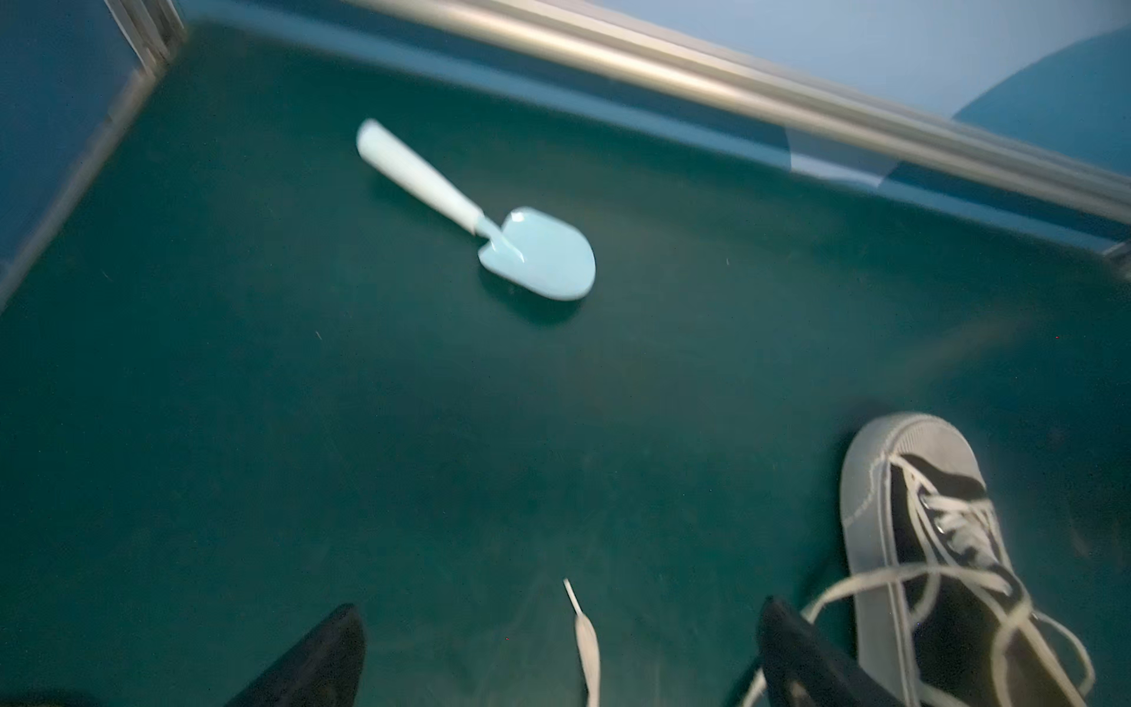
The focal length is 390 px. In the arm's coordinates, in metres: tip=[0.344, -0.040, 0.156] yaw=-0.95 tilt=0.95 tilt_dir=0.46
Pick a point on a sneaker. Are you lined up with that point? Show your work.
Sneaker: at (952, 644)
Going straight down, the gripper lands at: (497, 605)
Gap right in the image: about 0.231 m
Gap up in the image: about -0.019 m
Image right, in the arm's axes = (cos(yaw), sin(yaw)) = (cos(-0.95), sin(-0.95)) = (0.582, -0.813)
Image up, in the arm's axes = (-sin(yaw), cos(yaw)) = (0.813, 0.582)
Move = gap right * image right + gap up * image up = 0.231 * (0.582, -0.813) + (-0.019) * (0.813, 0.582) = (0.119, -0.199) m
Goal = tip + move = (0.344, -0.040) + (0.119, -0.199) = (0.463, -0.239) m
Length of the move = sqrt(0.119^2 + (-0.199)^2) = 0.232 m
Lined up (within 0.02 m)? 0.232 >= 0.02, so no
